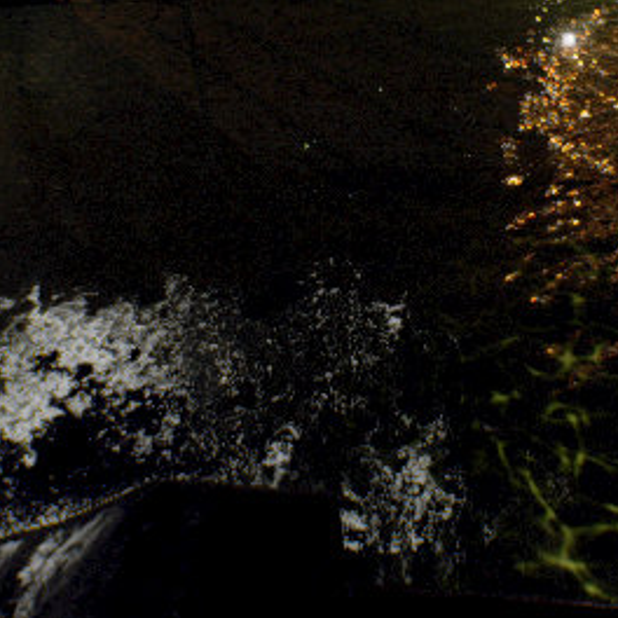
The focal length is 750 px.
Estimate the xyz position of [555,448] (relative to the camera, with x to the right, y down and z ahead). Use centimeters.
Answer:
(282, 150, 873)

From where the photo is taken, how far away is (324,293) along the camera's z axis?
11.1 meters

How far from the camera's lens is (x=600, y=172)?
11.1 meters

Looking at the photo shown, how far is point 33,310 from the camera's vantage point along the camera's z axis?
11392 mm

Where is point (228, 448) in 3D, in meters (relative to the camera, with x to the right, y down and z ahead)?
(-0.92, 1.55, 9.51)

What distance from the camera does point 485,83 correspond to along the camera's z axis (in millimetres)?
10733

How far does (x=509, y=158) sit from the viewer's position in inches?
451

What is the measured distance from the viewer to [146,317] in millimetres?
11420

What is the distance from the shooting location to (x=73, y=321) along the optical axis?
11313 millimetres

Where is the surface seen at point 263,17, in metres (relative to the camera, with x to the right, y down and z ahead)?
(-0.69, -4.42, 10.78)

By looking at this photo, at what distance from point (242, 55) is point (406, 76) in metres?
2.58

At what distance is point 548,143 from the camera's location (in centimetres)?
1116

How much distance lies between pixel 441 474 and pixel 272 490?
7.10 meters

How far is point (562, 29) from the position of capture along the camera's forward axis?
9.98m

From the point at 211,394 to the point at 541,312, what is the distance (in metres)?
4.56
